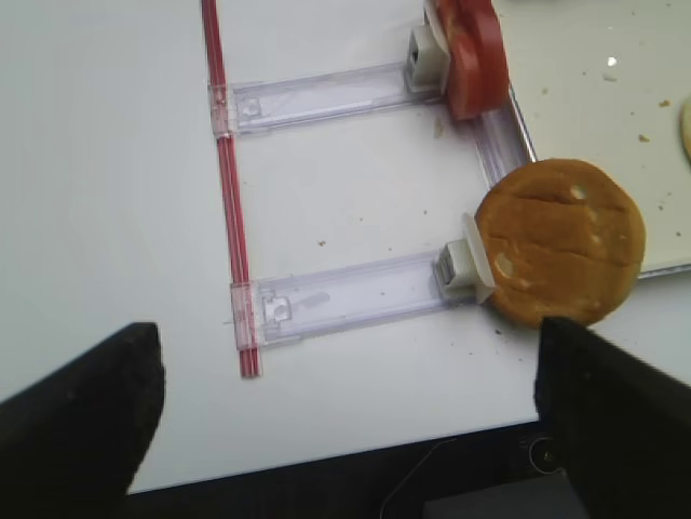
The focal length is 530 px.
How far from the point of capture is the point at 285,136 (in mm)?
349

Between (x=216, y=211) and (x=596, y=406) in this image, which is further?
(x=216, y=211)

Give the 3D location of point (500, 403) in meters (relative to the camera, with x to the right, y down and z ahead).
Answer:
(0.084, 0.093, 0.291)

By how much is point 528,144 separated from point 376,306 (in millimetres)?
132

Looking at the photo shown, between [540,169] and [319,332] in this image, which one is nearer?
[540,169]

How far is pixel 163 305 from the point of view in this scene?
31.3 cm

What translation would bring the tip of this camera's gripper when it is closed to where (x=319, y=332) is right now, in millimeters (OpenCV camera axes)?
(-17, 29, 184)

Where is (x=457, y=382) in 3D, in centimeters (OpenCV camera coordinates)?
(6.1, 8.2, 29.5)

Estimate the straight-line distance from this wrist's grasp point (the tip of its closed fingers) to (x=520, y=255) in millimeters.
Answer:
185

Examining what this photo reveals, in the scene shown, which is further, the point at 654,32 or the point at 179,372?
the point at 654,32

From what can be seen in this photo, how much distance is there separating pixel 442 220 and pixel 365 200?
0.05 meters

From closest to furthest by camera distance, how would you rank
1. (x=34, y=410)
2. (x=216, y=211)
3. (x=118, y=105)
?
(x=34, y=410)
(x=216, y=211)
(x=118, y=105)

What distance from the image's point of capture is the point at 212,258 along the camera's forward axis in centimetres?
32.2

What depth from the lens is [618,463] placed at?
0.09m

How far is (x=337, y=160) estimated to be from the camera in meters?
0.34

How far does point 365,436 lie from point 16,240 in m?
0.24

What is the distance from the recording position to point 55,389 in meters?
0.09

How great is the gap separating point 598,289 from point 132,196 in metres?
0.27

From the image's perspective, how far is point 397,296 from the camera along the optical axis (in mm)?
310

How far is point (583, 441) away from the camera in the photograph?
101 mm

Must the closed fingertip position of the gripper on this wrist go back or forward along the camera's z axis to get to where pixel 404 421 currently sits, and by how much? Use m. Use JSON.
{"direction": "forward", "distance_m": 0.168}

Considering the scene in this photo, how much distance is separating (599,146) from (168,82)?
0.29 metres

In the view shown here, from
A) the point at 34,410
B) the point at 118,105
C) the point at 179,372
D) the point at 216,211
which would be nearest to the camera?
the point at 34,410

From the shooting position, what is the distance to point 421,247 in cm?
32.1

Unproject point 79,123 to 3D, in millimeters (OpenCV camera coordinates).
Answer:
(-178, -74, 356)

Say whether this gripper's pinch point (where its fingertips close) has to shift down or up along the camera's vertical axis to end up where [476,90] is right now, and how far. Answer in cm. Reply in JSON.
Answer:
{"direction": "up", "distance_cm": 11.0}

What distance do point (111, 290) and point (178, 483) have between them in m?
0.12
